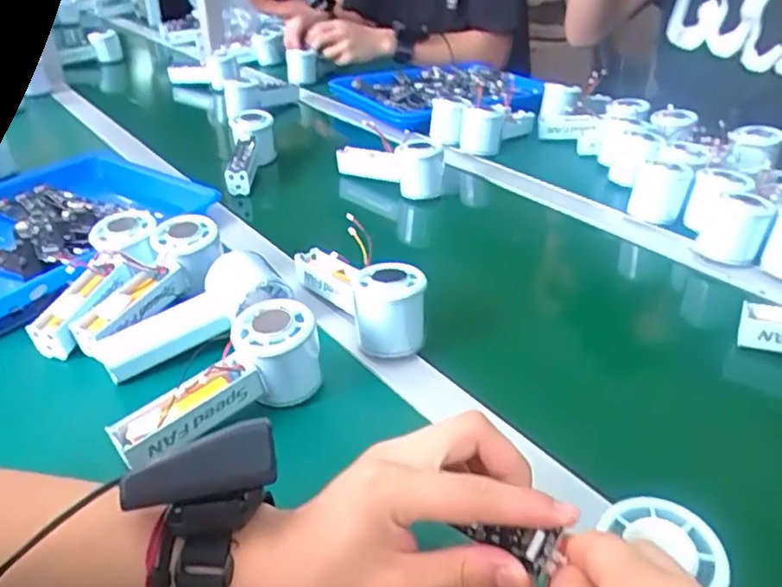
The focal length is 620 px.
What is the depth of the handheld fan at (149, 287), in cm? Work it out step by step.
Endpoints: (70, 326), (219, 238)
Physical size ≈ 14.9 cm
Size in pixels = √((219 - 70)² + (326 - 238)²) = 173 px
Depth = focal length · physical size / size in pixels = 620 · 14.9 / 173 = 53.4 cm
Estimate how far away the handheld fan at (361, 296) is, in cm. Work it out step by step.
Endpoints: (298, 281), (427, 281)
Physical size ≈ 10.9 cm
Size in pixels = 427 - 298 = 129 px
Depth = focal length · physical size / size in pixels = 620 · 10.9 / 129 = 52.4 cm
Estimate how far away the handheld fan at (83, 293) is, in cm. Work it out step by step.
Endpoints: (153, 215), (34, 347)
Physical size ≈ 15.1 cm
Size in pixels = √((153 - 34)² + (347 - 215)²) = 178 px
Depth = focal length · physical size / size in pixels = 620 · 15.1 / 178 = 52.6 cm
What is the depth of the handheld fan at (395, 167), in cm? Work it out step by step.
Endpoints: (339, 173), (445, 161)
Physical size ≈ 13.3 cm
Size in pixels = √((445 - 339)² + (173 - 161)²) = 107 px
Depth = focal length · physical size / size in pixels = 620 · 13.3 / 107 = 77.1 cm
